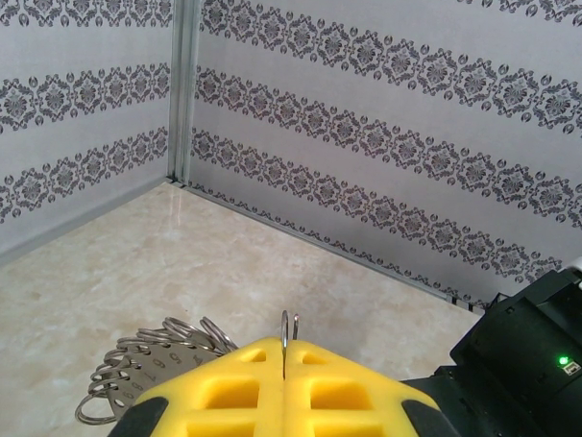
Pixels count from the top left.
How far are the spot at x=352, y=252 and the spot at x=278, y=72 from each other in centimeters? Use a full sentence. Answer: Between the spot at x=352, y=252 and the spot at x=278, y=72, the distance is 39 centimeters.
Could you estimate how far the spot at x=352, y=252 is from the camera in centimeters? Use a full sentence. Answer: Along the camera's viewing axis, the spot at x=352, y=252 is 81 centimeters out.
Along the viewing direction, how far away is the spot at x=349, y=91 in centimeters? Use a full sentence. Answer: Relative to the camera, the spot at x=349, y=91 sits at a depth of 67 centimeters.
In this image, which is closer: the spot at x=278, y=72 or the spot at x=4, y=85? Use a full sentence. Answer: Measured from the camera, the closer of the spot at x=278, y=72 and the spot at x=4, y=85 is the spot at x=4, y=85.
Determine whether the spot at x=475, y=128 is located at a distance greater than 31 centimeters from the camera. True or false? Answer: true
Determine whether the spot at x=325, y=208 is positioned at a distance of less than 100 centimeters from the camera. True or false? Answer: true
